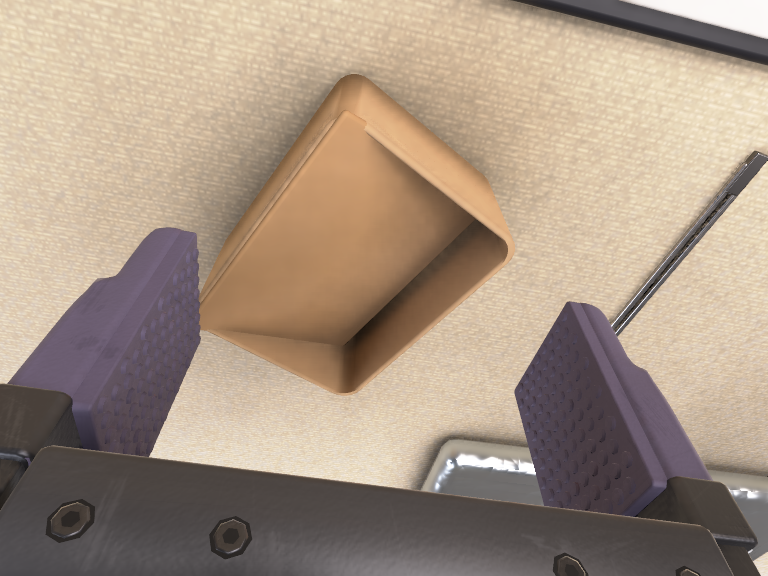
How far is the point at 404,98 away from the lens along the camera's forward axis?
0.694 ft

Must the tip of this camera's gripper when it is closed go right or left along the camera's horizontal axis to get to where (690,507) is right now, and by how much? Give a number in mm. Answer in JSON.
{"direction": "right", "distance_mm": 54}

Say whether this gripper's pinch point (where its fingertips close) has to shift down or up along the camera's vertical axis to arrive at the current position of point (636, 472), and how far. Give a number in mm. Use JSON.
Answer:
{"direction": "down", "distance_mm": 25}

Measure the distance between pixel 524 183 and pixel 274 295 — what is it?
5.25 inches

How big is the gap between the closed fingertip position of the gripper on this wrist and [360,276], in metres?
0.094

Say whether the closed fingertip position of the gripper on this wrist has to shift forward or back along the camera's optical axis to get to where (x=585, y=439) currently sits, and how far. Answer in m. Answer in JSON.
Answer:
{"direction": "back", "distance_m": 0.024}

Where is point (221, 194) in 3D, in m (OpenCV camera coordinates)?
(-0.082, -0.047, 0.239)

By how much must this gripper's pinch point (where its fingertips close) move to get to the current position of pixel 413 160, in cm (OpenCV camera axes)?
(1.2, -5.4, 3.6)

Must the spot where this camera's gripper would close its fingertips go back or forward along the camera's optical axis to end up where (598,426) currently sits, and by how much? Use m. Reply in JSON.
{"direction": "back", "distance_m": 0.028}

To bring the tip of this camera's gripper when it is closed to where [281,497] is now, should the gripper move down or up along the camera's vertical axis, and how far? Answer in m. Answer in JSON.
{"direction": "down", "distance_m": 0.018}

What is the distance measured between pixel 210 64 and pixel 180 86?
0.057 feet

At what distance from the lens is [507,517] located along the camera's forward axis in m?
0.066

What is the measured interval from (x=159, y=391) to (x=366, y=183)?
0.105 metres

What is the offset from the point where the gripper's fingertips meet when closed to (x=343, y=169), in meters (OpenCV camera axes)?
(-0.012, -0.051, 0.039)

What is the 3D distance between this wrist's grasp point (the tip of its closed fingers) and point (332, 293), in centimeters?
9.8

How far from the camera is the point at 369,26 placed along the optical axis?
0.637ft

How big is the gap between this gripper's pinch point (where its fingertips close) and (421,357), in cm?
18.6

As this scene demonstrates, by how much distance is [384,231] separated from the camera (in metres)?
0.204

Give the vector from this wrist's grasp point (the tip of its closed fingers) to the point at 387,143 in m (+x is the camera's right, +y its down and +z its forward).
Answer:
(0.003, -0.059, 0.032)

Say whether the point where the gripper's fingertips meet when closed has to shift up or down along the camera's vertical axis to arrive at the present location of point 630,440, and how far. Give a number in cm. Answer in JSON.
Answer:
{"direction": "down", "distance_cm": 2.0}
